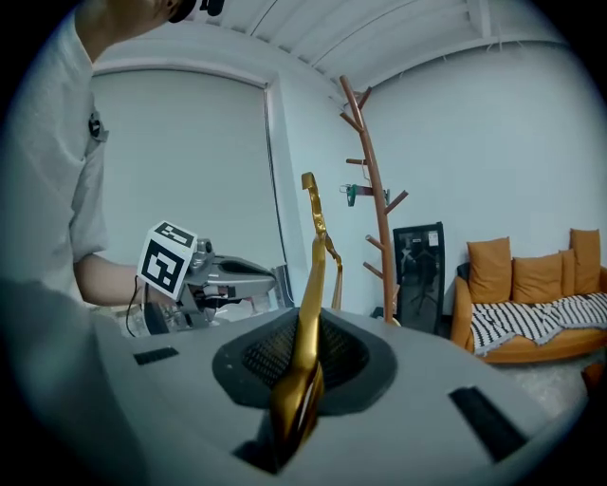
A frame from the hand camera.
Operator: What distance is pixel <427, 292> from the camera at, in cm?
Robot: 90.3 centimetres
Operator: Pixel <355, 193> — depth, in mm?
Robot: 378 millimetres
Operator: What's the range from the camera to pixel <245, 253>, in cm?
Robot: 87.0 centimetres
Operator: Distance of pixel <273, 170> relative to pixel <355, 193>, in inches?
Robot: 33.9 inches
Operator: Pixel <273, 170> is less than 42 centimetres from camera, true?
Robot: no
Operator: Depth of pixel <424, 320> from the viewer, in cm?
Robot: 92.0 centimetres
